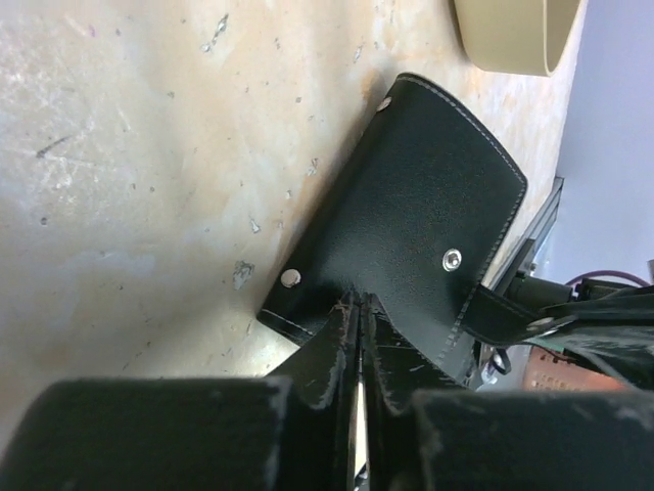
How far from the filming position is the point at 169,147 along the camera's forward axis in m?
0.102

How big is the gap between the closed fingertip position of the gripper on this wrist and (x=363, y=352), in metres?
0.052

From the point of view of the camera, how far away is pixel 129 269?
0.334 ft

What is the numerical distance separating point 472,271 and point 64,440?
0.542ft

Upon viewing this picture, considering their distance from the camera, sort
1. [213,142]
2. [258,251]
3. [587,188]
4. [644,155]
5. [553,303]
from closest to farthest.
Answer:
[213,142] → [258,251] → [553,303] → [644,155] → [587,188]

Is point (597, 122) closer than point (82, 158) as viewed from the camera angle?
No

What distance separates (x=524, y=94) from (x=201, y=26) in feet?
1.083

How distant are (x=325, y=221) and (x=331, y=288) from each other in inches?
0.90

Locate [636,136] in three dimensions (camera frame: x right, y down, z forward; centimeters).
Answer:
(44.0, -15.5, 59.3)

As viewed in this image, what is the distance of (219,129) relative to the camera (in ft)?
0.369

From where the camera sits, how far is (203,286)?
0.122 meters

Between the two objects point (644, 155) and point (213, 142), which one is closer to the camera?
point (213, 142)

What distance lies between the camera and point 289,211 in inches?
5.64

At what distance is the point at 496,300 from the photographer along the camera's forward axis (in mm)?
175

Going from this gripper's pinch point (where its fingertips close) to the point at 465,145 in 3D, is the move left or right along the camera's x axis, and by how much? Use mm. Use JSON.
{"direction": "right", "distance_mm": 42}

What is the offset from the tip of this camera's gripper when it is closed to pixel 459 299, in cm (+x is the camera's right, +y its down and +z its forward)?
(4.3, 0.3, 2.8)

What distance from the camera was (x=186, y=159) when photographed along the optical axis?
0.107m

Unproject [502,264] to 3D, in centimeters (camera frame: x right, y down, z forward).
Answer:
(18.6, 2.0, 45.6)

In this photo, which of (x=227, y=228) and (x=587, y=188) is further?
(x=587, y=188)

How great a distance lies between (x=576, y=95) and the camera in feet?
2.010

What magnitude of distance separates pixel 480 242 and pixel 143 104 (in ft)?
0.437

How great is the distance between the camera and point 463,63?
0.233 metres

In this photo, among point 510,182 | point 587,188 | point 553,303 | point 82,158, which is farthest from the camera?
point 587,188

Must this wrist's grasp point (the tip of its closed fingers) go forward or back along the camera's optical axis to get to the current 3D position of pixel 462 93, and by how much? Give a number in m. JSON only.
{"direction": "forward", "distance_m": 0.094}

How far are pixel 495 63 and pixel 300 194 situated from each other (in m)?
0.139

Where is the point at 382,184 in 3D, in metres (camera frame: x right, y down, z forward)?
(0.020, -0.021, 0.155)

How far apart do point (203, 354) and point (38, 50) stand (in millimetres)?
82
